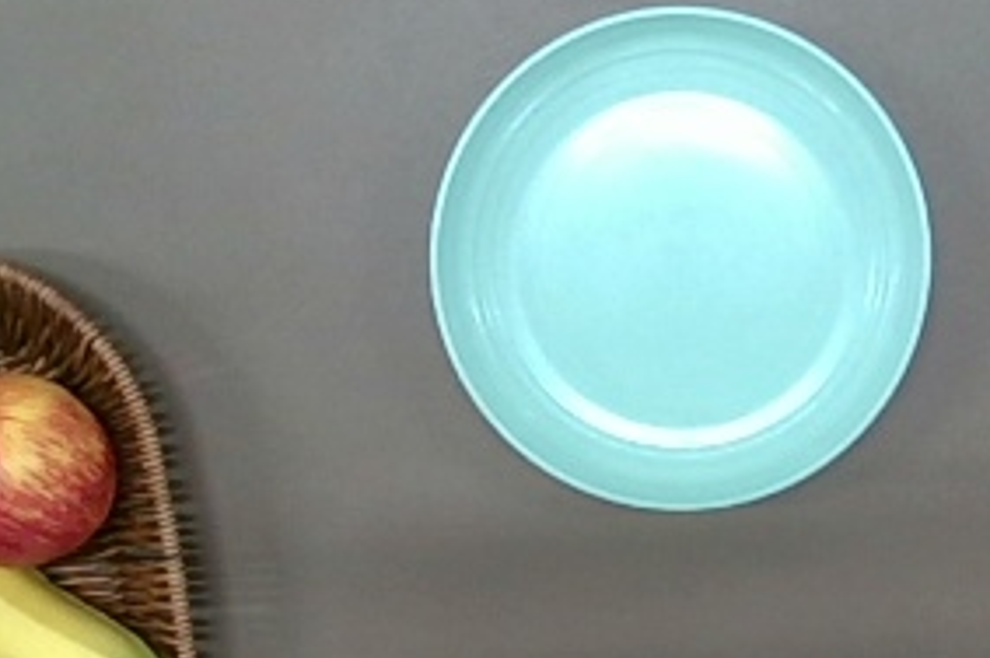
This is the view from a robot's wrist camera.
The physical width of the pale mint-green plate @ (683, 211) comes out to twenty centimetres.
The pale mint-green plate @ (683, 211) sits fifty-five centimetres from the camera.
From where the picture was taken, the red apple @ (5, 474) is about fifty-one centimetres away.
